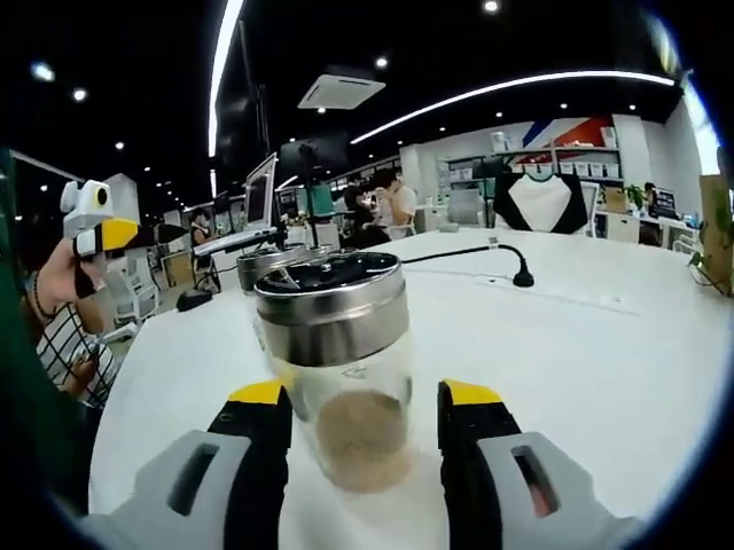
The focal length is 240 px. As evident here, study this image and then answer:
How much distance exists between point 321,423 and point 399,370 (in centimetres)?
3.6

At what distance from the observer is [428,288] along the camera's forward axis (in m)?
0.380

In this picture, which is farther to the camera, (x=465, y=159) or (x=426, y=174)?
(x=426, y=174)

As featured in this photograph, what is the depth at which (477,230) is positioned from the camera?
0.888 m

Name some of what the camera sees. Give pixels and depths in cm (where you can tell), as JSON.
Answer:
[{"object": "seasoning bottle", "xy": [344, 367], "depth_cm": 6.6}, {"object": "white desk", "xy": [596, 344]}]

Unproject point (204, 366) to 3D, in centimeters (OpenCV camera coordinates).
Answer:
(-19.1, 11.1, 22.8)

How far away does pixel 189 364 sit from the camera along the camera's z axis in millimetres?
228

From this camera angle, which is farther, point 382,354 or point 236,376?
point 236,376

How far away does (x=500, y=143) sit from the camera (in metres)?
3.842

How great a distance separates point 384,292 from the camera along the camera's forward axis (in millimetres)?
66

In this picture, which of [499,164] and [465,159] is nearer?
[499,164]

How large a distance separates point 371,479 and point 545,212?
3.763 ft

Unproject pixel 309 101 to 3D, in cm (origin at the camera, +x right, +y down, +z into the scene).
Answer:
(-74.6, -231.3, 258.1)

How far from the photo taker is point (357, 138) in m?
4.644

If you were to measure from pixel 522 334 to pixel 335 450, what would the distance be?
0.220m

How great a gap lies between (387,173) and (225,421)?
7.104ft

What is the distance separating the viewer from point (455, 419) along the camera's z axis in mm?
68

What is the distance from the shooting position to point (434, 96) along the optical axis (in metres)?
3.281
